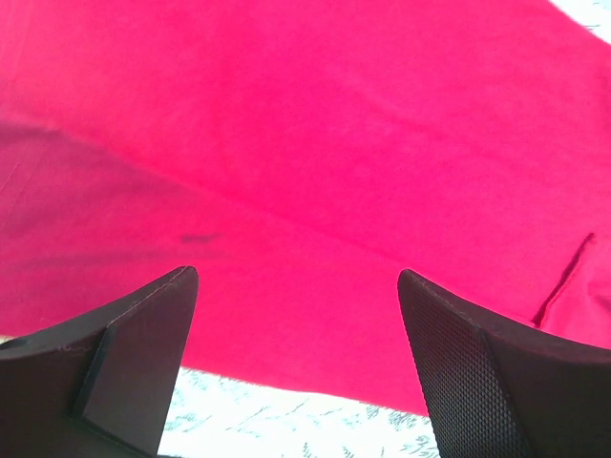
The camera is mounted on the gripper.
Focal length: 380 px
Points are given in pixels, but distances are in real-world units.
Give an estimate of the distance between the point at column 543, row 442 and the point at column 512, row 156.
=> about 26.0 cm
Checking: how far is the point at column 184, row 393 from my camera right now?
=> about 24.8 cm
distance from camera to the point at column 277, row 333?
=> about 25.6 cm
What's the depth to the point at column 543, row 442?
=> about 6.5 cm
